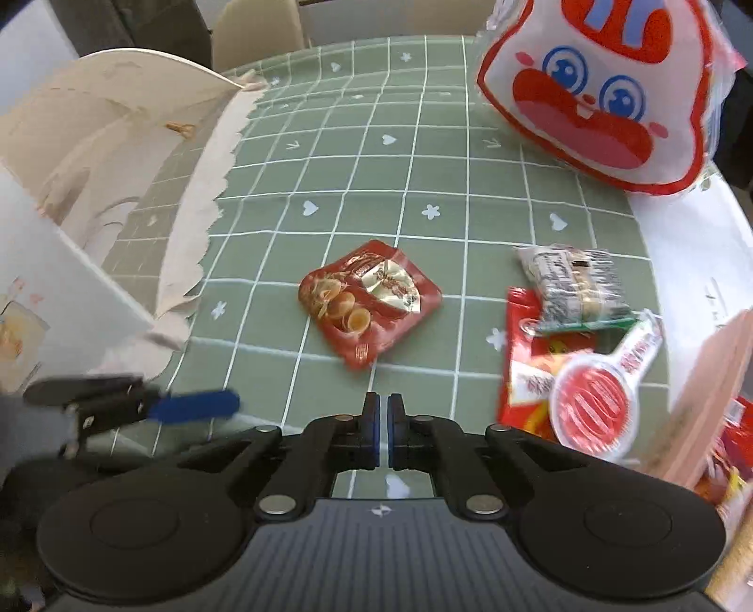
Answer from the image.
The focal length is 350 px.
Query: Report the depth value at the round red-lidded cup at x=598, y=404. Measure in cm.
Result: 15.7cm
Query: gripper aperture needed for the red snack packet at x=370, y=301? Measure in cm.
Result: 7.2cm
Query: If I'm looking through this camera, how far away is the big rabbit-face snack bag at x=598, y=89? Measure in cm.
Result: 17.7cm
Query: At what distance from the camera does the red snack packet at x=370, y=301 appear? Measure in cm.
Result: 21.1cm
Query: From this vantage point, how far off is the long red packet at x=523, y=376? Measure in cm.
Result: 18.4cm
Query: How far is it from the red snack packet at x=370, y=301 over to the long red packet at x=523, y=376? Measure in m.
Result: 0.100m
